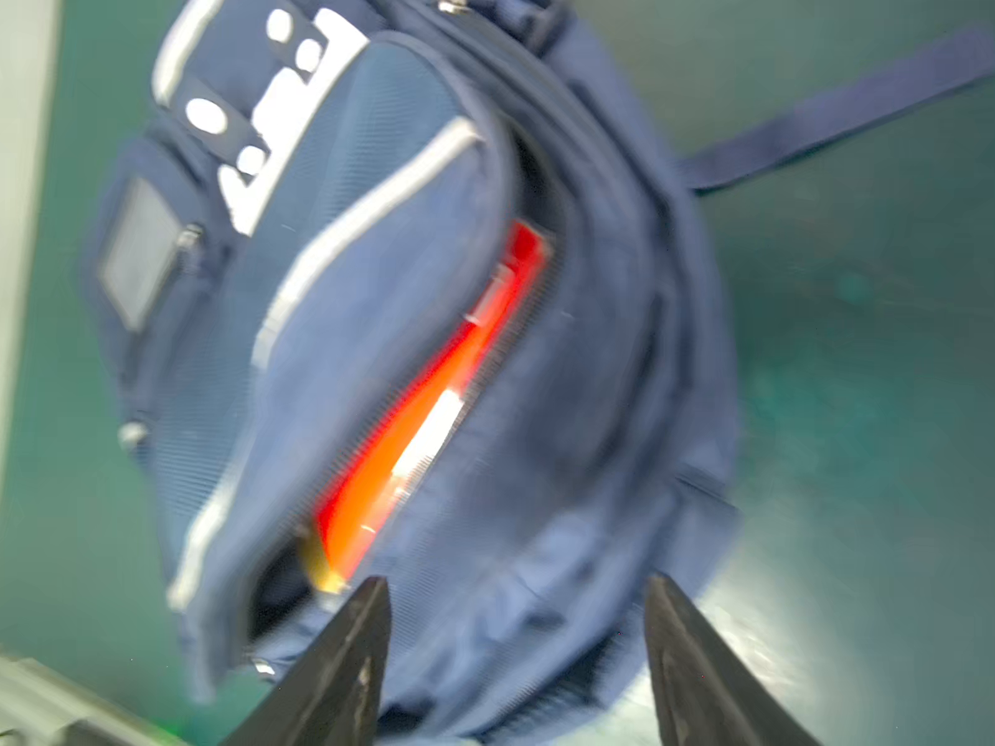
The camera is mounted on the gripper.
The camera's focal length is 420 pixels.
If a marble started at the navy webbing strap at (962, 56) and rolled straight toward the left edge of the photo, would it cross the photo's centre line?
(A) no
(B) yes
(B)
Which direction, left or right, would you tug the backpack at (298, 350) to get it farther from the middle of the image?
(A) right
(B) left
(B)
Suppose a fan blew on the backpack at (298, 350) from the side that faces away from the centre of the picture. Which way would it get pushed, right or left?
(A) right
(B) left
(A)
